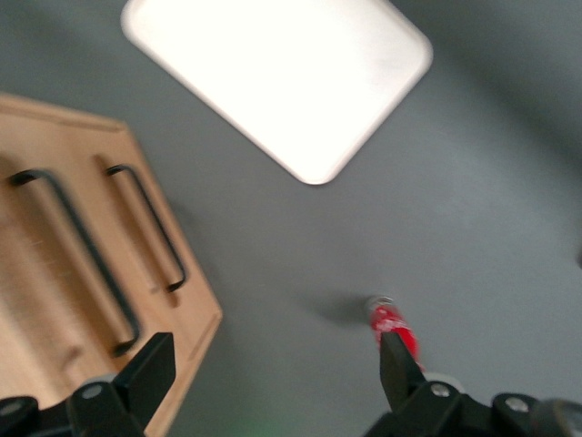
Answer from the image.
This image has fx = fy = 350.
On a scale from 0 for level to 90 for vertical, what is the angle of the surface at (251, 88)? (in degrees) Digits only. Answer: 1
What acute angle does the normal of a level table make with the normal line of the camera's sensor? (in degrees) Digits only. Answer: 10
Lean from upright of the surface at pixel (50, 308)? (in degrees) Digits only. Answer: 6
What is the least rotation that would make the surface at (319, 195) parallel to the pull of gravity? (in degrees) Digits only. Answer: 90
